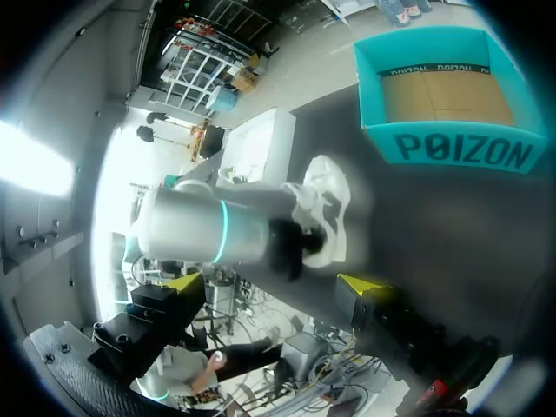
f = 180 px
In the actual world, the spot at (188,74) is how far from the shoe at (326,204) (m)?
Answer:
~4.496 m
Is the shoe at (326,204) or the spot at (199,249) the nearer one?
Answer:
It's the spot at (199,249).
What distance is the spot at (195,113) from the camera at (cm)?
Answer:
It's 413.4 cm away.
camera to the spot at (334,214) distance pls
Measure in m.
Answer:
Estimated at 0.430 m.
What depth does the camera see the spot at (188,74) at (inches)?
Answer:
Approximately 118.6 in.
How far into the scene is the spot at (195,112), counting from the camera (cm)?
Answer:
The spot at (195,112) sits about 413.7 cm away.
